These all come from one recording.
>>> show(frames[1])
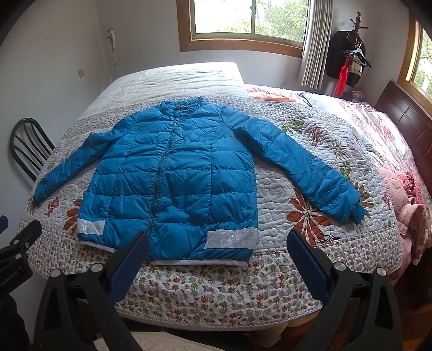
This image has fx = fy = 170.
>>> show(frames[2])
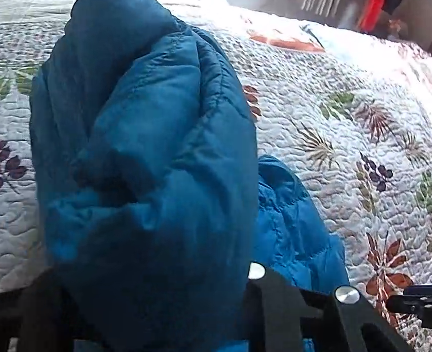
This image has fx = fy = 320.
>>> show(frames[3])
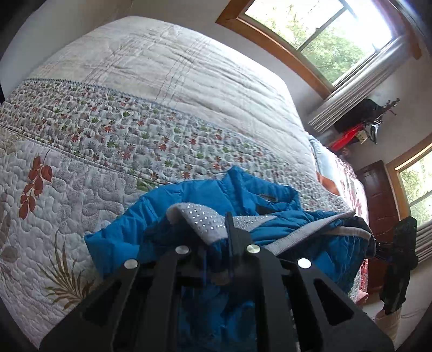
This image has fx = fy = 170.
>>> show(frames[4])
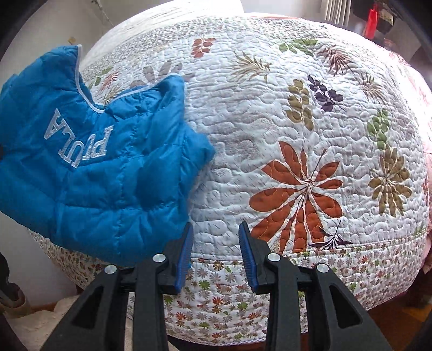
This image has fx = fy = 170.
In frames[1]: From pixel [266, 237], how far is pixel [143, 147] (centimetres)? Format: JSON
{"answer_cm": 40.8}
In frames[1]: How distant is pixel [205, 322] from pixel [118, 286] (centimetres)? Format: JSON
{"answer_cm": 26.3}
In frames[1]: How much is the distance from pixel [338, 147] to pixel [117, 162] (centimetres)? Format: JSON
{"answer_cm": 71.9}
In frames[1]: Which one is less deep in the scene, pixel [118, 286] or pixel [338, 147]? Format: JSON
{"answer": "pixel [118, 286]"}
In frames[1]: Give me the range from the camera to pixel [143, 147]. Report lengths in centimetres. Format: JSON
{"answer_cm": 47.1}
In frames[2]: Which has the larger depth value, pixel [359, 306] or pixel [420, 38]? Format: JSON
{"answer": "pixel [420, 38]"}
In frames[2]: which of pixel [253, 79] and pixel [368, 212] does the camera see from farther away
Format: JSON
{"answer": "pixel [253, 79]"}
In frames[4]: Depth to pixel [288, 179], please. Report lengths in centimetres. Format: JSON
{"answer_cm": 21.1}
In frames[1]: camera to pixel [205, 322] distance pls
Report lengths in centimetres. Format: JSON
{"answer_cm": 22.3}
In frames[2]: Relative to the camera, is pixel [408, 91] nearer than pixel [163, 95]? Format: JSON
{"answer": false}
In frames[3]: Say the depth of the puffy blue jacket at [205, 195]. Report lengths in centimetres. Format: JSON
{"answer_cm": 23.3}
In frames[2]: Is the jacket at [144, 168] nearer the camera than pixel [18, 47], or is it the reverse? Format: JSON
{"answer": "jacket at [144, 168]"}
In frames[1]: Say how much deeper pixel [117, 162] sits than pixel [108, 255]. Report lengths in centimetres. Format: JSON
{"answer_cm": 13.8}
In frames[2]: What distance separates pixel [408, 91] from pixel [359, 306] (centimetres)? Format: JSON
{"answer_cm": 87.6}
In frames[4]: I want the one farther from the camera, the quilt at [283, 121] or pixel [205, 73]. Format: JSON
{"answer": "pixel [205, 73]"}
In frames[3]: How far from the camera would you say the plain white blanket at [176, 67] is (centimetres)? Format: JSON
{"answer_cm": 37.7}
